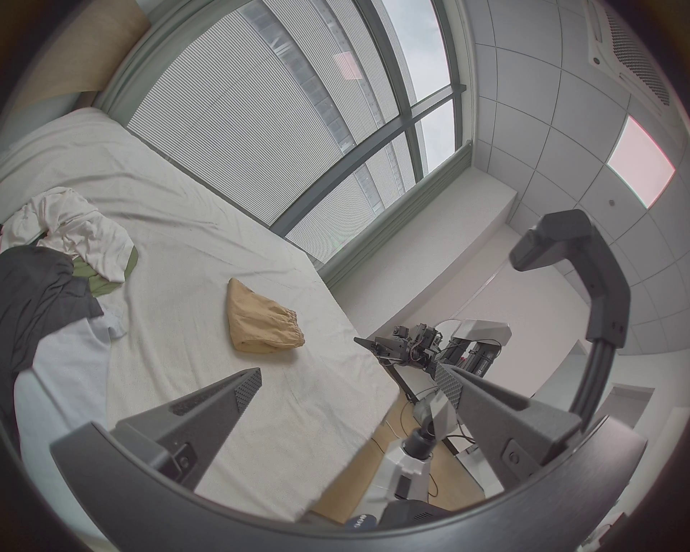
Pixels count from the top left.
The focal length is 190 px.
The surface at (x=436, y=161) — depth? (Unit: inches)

79.2 inches

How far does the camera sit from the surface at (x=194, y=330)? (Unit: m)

0.345 metres

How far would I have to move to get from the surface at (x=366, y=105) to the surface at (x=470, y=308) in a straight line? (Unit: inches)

106.2 inches

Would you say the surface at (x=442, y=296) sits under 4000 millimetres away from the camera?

yes

